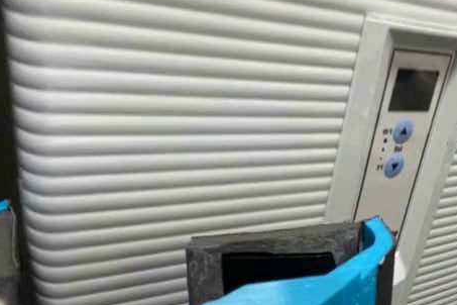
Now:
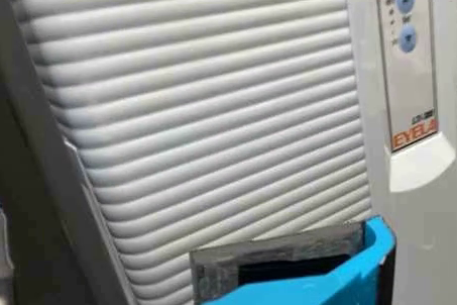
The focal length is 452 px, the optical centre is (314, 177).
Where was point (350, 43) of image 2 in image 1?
[336, 160]
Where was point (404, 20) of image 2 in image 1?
[395, 149]
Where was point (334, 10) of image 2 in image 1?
[330, 130]
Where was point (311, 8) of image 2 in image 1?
[309, 124]
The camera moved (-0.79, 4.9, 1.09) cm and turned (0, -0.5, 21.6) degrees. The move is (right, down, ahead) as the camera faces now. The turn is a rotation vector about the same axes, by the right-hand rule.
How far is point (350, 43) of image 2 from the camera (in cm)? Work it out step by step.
Same point in image 1: (336, 160)
Lens distortion: small
Without the rotation = (336, 160) rotated by (0, 0.5, -21.6) degrees = (332, 152)
Parallax in y = 152 - 43 = 109 px
Pixels from centre = 152 - 177 = -25 px
Depth = (focal length × move down - pixels from centre × move ahead) / parallax = (452 × 4.9 - (-25) × 1.09) / 109 = (2214.8 - (-27.25)) / 109 = 2242.05 / 109 = 20.6 cm
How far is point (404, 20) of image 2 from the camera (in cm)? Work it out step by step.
Same point in image 1: (395, 149)
Lens distortion: small
Without the rotation = (395, 149) rotated by (0, 0.5, -21.6) degrees = (383, 120)
Parallax in y = 120 - 20 = 100 px
Pixels from centre = 120 - 177 = -57 px
Depth = (focal length × move down - pixels from centre × move ahead) / parallax = (452 × 4.9 - (-57) × 1.09) / 100 = (2214.8 - (-62.13)) / 100 = 2276.93 / 100 = 22.8 cm
